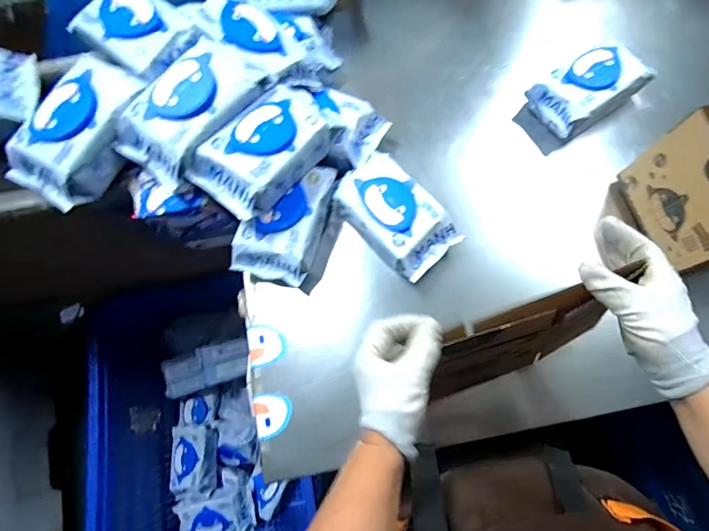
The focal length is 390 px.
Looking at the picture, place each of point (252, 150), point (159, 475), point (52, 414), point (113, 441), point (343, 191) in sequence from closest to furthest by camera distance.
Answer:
point (252, 150), point (343, 191), point (113, 441), point (159, 475), point (52, 414)

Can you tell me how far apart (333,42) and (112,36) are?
0.375m

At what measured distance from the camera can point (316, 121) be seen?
1.864ft

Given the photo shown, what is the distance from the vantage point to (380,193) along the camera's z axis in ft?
1.917

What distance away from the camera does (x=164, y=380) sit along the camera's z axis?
3.883 ft

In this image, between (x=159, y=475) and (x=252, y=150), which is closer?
(x=252, y=150)

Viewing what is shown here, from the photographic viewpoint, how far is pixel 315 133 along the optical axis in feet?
1.845

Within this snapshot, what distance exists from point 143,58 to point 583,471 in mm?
781

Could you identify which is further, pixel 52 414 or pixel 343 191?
pixel 52 414

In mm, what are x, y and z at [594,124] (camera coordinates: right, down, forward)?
(404, -236, 619)

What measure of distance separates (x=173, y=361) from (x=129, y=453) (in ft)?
0.810

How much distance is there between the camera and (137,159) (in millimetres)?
567

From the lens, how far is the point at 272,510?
3.610 feet

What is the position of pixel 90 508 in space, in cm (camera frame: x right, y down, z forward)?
(-57.9, 54.2, 91.6)

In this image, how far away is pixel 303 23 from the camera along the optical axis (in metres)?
0.695

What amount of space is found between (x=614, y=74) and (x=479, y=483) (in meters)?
0.661

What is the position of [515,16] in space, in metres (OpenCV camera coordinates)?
(0.350, -0.537, 0.815)

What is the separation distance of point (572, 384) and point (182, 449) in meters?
1.029

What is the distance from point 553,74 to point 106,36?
2.228 ft

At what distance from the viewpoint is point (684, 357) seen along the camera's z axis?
1.031ft

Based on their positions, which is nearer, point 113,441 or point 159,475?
point 113,441

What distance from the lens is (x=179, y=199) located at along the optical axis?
1.937 feet

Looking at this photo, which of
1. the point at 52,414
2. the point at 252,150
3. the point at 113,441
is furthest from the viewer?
the point at 52,414
